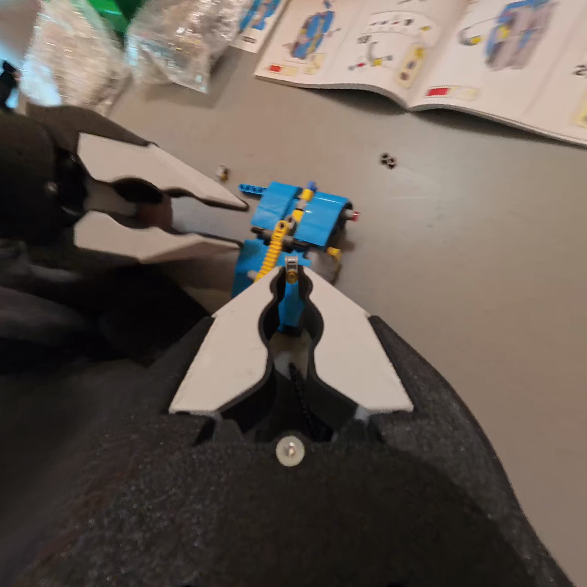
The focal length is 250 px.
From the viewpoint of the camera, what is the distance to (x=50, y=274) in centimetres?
27.6

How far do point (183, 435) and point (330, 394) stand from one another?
3.8cm

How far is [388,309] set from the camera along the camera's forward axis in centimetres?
20.5

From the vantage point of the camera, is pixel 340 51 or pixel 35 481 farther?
pixel 340 51

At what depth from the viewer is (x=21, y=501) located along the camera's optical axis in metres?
0.156

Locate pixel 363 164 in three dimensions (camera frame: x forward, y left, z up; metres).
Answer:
(0.226, -0.065, 0.119)

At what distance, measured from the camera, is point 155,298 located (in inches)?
10.63

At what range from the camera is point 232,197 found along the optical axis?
0.153m

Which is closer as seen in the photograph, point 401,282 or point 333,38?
point 401,282

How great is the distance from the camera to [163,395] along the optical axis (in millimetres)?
67

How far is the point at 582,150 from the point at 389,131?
134mm

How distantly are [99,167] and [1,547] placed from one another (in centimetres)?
23.0

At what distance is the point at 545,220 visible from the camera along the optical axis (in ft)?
0.576

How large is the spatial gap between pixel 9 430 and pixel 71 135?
20.1cm

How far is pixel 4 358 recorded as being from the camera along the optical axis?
21.1 cm

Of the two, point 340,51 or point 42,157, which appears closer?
point 42,157

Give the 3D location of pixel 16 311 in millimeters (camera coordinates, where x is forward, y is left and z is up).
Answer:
(243, 274, -18)
